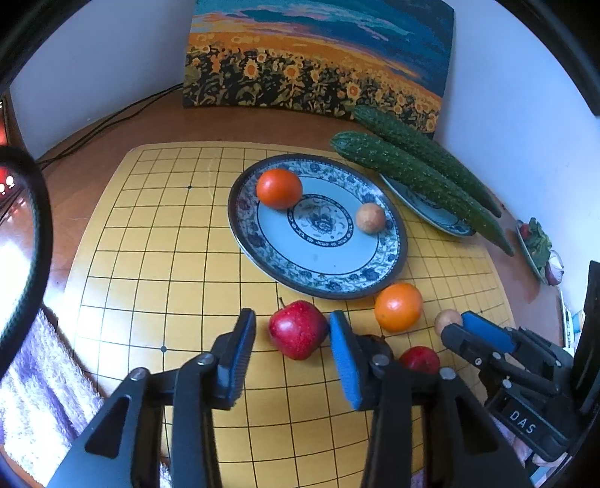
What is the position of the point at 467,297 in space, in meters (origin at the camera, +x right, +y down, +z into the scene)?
(0.183, 0.043, 0.184)

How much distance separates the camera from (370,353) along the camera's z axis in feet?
0.273

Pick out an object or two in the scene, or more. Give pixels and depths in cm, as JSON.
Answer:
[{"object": "blue-patterned plate", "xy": [319, 270], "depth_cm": 15.8}, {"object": "sunflower painting", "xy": [315, 60], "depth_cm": 26.6}, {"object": "larger orange", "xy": [398, 307], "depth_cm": 12.8}, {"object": "red apple", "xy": [297, 329], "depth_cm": 10.9}, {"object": "tan round fruit", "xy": [371, 217], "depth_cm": 17.0}, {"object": "small red fruit", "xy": [419, 358], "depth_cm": 11.4}]

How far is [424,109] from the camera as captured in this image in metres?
0.341

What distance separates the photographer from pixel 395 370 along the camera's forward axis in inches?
2.74

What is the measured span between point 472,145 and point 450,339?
0.522m

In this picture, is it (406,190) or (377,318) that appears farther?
(406,190)

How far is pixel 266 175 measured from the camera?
0.162 m

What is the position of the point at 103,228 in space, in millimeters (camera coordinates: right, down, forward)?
(-155, -23, 142)

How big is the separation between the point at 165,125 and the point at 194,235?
0.211 m

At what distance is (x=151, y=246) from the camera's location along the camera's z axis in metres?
0.145

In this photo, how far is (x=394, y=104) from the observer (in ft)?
1.089

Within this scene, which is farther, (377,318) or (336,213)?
(336,213)

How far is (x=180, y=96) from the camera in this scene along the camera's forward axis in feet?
0.983

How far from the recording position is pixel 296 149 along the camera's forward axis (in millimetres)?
247

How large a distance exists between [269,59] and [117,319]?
0.377m

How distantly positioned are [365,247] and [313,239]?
4.4 centimetres

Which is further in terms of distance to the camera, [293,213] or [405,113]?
[405,113]
